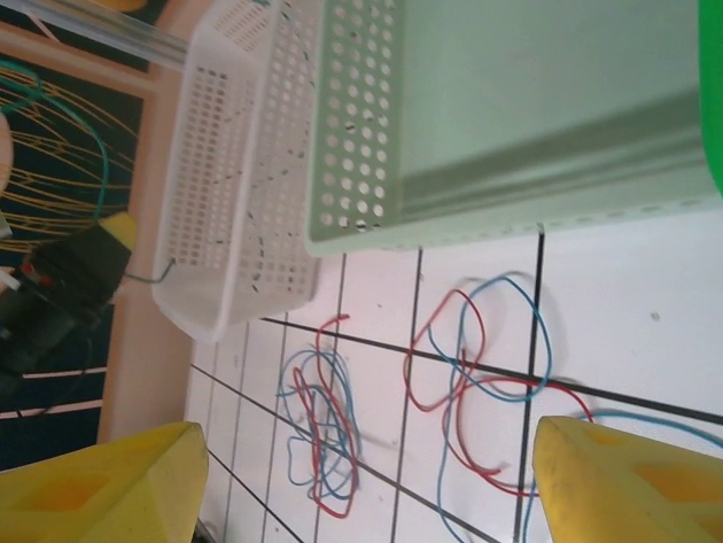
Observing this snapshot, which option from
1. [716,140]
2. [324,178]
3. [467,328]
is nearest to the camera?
[716,140]

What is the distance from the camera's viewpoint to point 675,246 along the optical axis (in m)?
0.210

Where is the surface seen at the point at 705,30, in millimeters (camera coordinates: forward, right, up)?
(126, 95, 67)

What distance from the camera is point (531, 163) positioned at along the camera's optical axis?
10.77 inches

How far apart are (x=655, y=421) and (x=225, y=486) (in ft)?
1.721

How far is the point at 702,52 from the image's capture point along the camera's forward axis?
0.414ft

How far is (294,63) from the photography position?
38.9cm

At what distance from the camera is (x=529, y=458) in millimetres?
255

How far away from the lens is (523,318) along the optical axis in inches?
10.58

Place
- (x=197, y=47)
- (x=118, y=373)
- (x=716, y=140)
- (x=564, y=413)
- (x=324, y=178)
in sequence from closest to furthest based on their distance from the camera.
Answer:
(x=716, y=140) < (x=564, y=413) < (x=324, y=178) < (x=197, y=47) < (x=118, y=373)

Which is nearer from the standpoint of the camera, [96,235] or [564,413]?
[564,413]

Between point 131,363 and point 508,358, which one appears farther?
point 131,363

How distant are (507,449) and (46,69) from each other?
0.812m

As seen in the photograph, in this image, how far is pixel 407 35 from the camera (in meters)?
0.379

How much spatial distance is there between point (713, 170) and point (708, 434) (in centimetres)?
13.1

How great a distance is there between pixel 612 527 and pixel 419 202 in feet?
0.975

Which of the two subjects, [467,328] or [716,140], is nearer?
[716,140]

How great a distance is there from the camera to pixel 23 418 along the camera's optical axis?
0.668 meters

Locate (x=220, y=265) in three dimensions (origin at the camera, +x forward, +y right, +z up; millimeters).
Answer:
(596, -185, 7)

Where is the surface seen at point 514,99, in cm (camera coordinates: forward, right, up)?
(28.9, 9.8, 11.0)

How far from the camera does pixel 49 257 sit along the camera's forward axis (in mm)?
347

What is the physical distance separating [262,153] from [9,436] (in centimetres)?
62.3

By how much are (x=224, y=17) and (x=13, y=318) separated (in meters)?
0.377
